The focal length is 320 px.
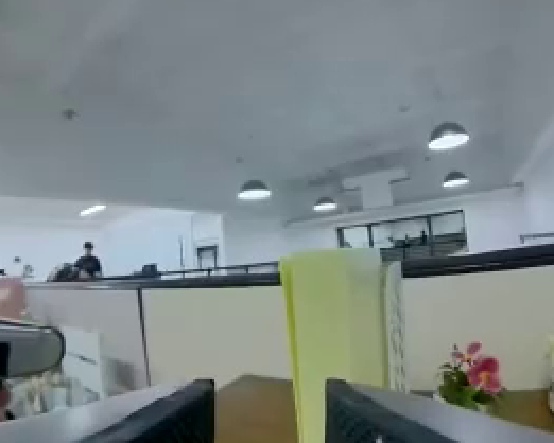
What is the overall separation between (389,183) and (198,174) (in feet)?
12.025

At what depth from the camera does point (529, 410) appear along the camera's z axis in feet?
1.471

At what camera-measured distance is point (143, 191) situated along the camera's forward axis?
209.40 inches

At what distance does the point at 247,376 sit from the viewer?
34.09 inches

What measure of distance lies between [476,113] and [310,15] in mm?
3266

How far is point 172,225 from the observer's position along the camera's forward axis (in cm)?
639.2

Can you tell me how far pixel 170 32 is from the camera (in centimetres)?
295.3

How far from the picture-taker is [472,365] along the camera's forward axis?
0.429m

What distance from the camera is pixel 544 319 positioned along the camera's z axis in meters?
0.517

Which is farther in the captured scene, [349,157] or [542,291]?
[349,157]

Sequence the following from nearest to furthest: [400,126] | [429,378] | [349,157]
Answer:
1. [429,378]
2. [400,126]
3. [349,157]

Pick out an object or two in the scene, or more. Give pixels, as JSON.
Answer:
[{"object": "folder", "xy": [336, 323]}]

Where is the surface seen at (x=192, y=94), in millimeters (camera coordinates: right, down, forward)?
(-1100, -1671, 3952)

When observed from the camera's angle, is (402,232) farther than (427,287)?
Yes

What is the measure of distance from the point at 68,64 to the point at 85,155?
1.656 metres

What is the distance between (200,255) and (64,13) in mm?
4789

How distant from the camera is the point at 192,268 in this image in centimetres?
625.0

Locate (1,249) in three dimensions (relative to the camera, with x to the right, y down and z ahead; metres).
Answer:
(-4.668, 0.445, 4.383)
